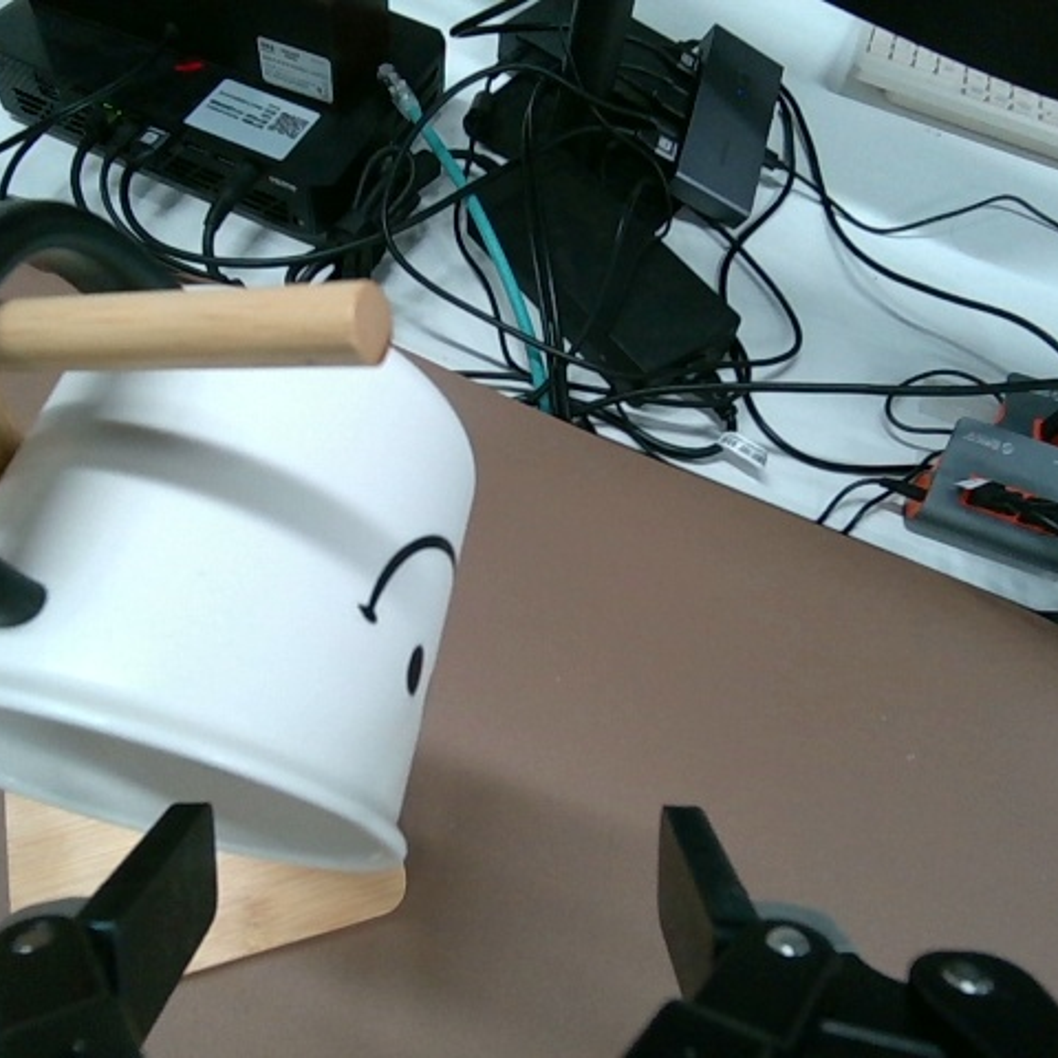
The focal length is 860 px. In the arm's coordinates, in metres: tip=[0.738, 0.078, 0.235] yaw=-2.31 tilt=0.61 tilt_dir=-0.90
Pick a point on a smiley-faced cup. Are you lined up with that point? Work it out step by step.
Smiley-faced cup: pixel (208, 640)
Spot straight below the gripper: (411, 951)
Offset right in the picture ≈ -0.036 m
Offset up in the picture ≈ 0.021 m
Picture right, in the arm's axes = (cos(yaw), sin(yaw)) = (cos(-2.31), sin(-2.31)) = (-0.674, -0.739)
Picture up, in the arm's axes = (-sin(yaw), cos(yaw)) = (0.739, -0.674)
Move = offset right · picture right + offset up · picture up = -0.036 · (-0.674, -0.739) + 0.021 · (0.739, -0.674) = (0.040, 0.012) m
Target = tip + move = (0.738, 0.078) + (0.040, 0.012) = (0.778, 0.090) m
Length of the move = √(0.040² + 0.012²) = 0.042 m
Lined up (within 0.02 m)? 0.042 ≥ 0.02, so no
